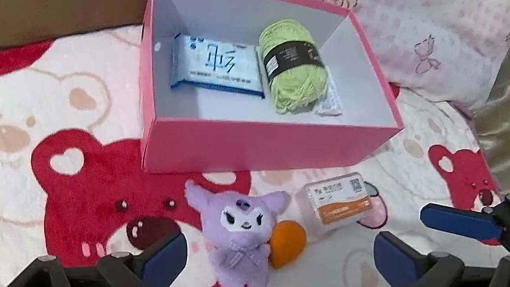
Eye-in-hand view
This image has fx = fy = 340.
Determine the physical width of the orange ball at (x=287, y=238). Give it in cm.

The orange ball at (x=287, y=238): about 4.4 cm.

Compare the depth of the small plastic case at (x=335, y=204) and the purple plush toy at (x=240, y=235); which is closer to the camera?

The purple plush toy is nearer.

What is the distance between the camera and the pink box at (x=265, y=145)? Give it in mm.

Roughly 373 mm.

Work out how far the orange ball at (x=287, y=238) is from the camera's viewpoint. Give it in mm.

It's 385 mm away.

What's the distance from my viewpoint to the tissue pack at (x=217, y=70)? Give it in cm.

Close to 45.3 cm.

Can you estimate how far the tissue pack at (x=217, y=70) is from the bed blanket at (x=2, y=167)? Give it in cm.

Close to 31.1 cm.

